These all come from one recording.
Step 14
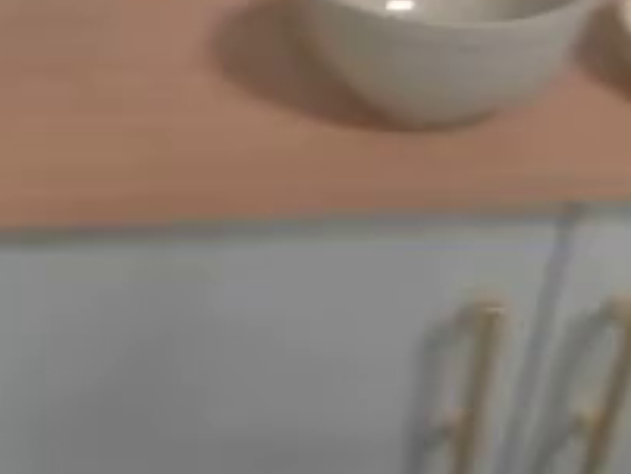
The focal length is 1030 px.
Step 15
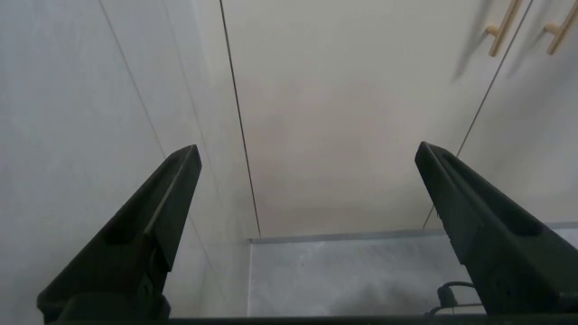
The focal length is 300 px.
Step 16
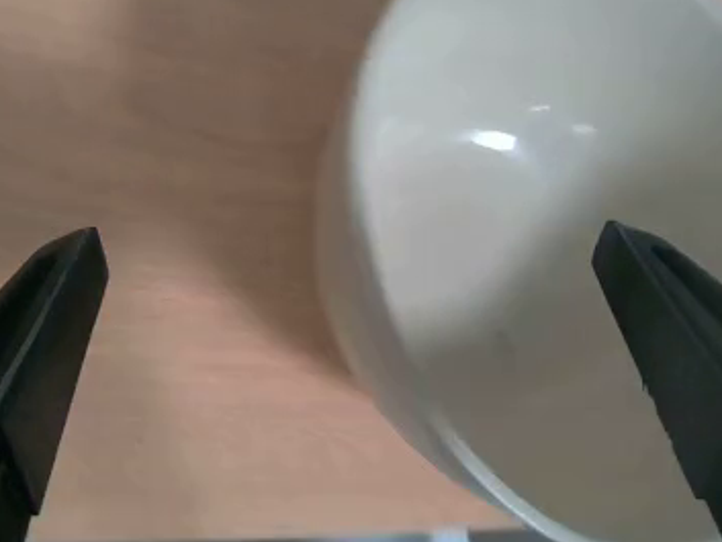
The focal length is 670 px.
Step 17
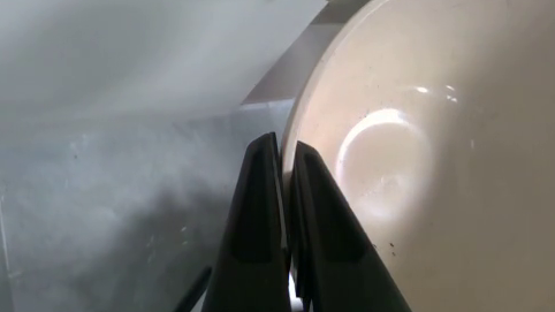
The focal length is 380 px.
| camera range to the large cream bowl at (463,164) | 20.8cm |
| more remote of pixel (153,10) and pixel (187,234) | pixel (187,234) |
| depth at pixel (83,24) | 32.6cm |
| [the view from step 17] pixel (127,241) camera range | 69.2cm |
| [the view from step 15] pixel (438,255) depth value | 76.1cm |
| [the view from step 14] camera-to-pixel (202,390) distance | 47.7cm |
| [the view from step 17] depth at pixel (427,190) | 21.0cm |
